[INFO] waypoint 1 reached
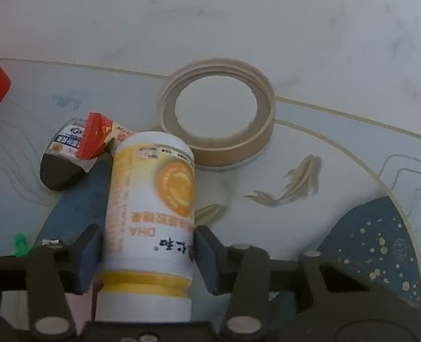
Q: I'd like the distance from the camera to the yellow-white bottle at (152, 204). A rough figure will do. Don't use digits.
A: Five inches
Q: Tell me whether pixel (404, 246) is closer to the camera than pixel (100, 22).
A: Yep
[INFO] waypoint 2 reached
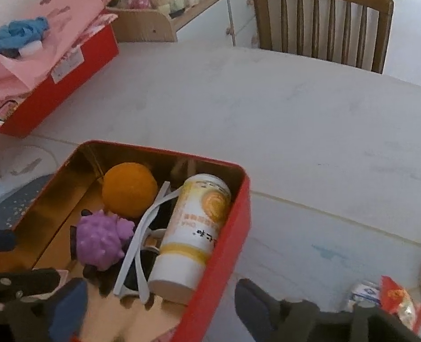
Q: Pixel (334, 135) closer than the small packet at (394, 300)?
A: Nope
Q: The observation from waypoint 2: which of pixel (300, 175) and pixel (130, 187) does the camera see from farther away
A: Pixel (300, 175)
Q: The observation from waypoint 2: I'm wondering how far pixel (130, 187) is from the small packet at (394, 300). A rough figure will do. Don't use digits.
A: Ten inches
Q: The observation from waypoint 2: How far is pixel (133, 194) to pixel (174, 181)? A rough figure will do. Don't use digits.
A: Two inches
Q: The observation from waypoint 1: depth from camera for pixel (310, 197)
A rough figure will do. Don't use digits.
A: Seven inches
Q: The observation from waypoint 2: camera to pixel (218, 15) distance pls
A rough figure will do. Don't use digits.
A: Thirty-one inches
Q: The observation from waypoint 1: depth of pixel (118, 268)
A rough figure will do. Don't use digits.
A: Five inches
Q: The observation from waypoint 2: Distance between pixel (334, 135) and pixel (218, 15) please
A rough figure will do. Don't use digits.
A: Twenty-two inches
